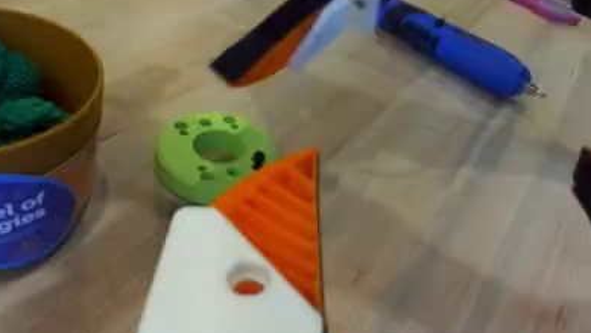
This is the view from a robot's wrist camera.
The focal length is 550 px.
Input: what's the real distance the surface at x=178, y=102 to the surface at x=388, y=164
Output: approx. 7.2 inches
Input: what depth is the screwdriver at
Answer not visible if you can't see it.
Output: approx. 23.1 inches
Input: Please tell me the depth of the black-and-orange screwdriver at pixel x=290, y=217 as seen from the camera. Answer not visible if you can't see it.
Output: not visible
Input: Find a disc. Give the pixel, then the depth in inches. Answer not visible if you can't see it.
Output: x=210, y=157, 16.4 inches
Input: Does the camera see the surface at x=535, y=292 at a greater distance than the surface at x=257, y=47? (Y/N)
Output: Y
